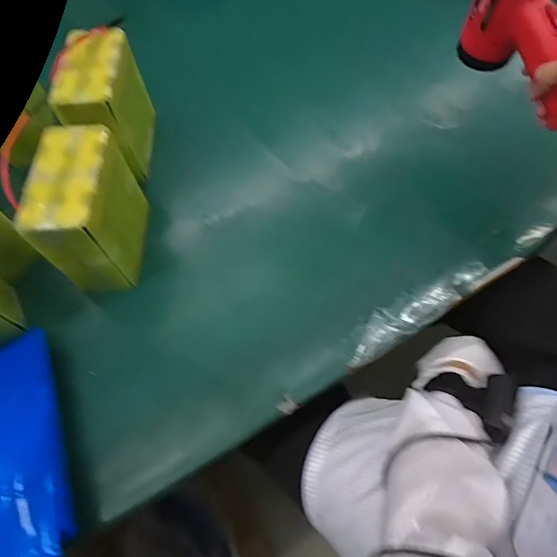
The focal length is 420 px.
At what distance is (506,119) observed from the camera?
0.61 m

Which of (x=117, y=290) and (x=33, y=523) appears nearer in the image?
(x=33, y=523)

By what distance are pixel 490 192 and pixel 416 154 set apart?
0.12 metres

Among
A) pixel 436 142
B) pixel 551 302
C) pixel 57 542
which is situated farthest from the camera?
pixel 436 142

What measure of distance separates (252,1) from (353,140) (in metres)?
0.32

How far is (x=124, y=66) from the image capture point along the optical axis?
1.786 ft

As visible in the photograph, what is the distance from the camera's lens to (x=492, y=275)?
0.52m

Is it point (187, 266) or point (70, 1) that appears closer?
point (187, 266)

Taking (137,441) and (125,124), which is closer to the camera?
(137,441)

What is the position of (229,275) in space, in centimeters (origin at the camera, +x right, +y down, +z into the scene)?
(-6.6, -0.5, 55.8)

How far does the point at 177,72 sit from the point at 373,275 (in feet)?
1.56

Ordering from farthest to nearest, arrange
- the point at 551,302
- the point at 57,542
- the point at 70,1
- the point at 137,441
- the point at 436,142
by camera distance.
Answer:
the point at 70,1 → the point at 436,142 → the point at 551,302 → the point at 137,441 → the point at 57,542

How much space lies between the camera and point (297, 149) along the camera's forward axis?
62.0 centimetres

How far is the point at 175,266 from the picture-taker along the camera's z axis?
0.56 m

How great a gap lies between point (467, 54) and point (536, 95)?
103mm

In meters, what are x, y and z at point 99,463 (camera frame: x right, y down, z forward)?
(-0.195, 0.201, 0.452)

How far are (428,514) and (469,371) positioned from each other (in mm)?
218

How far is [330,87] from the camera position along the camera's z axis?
0.66m

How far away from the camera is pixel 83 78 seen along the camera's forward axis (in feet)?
1.65

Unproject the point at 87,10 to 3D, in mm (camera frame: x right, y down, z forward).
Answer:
(-372, -522, 810)

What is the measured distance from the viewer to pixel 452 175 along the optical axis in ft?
1.98

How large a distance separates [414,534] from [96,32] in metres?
0.65

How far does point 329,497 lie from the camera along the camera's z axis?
17.88 inches
